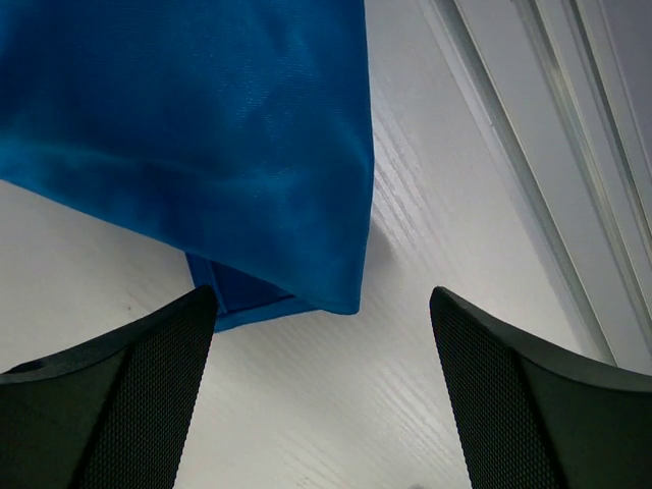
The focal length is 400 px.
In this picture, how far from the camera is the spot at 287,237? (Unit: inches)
Roughly 6.1 in.

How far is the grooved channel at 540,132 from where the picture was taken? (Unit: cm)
About 16.8 cm from the camera.

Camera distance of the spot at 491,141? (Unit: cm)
Roughly 16.4 cm.

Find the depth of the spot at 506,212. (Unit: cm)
That's 17.8 cm.

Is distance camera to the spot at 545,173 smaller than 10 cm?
no

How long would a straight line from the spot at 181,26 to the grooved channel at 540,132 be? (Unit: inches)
Around 5.7 in.

